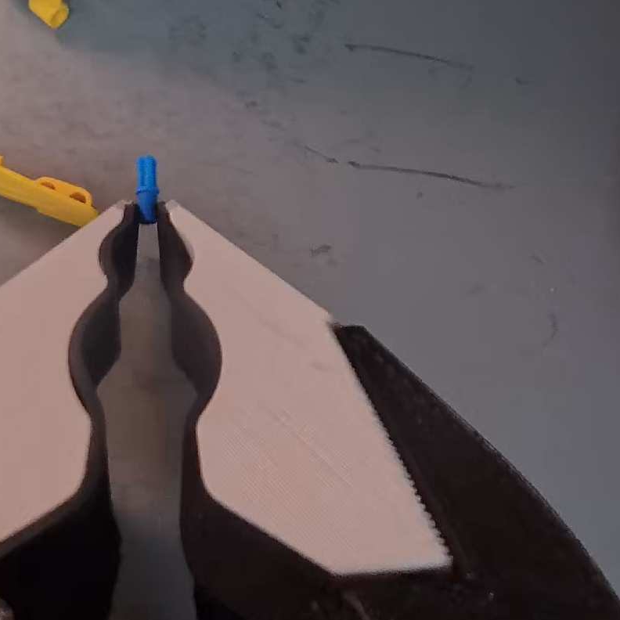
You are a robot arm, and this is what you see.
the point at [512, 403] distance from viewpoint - 0.177 meters
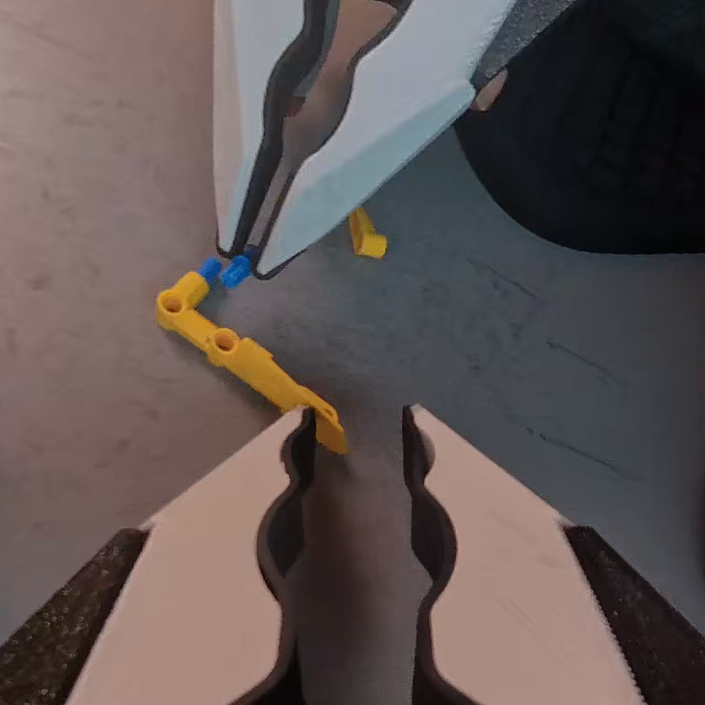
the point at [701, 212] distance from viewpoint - 0.255 meters
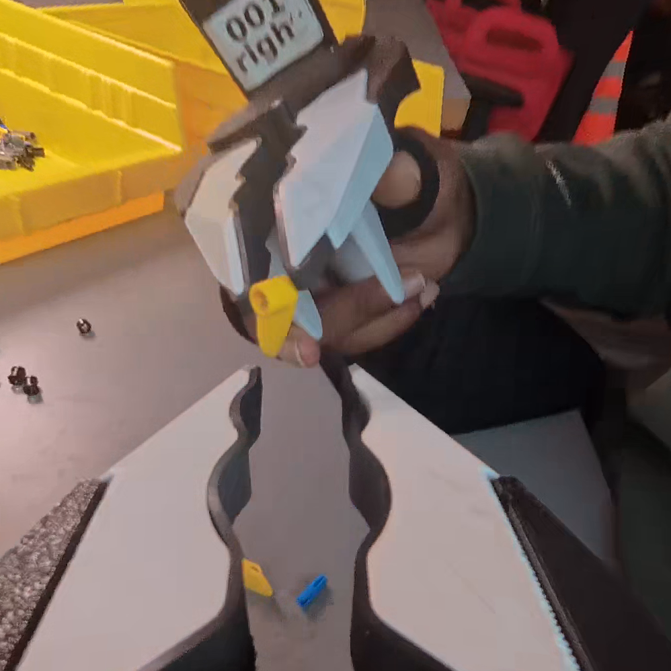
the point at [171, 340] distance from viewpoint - 0.325 meters
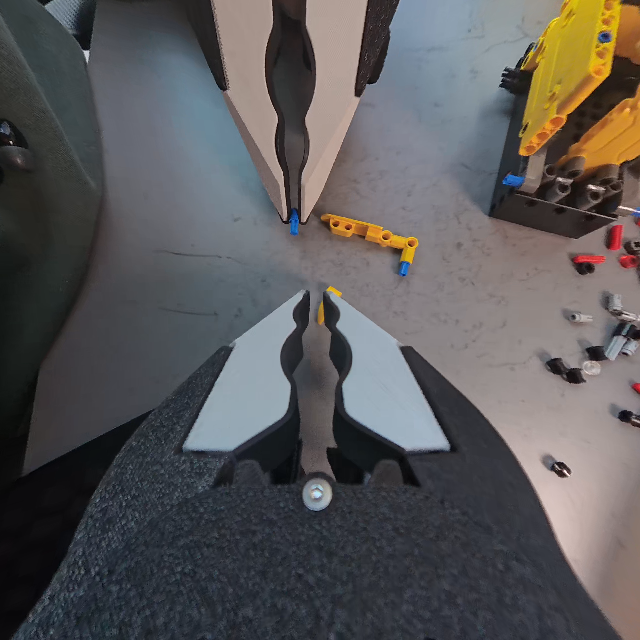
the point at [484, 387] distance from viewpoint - 0.159 meters
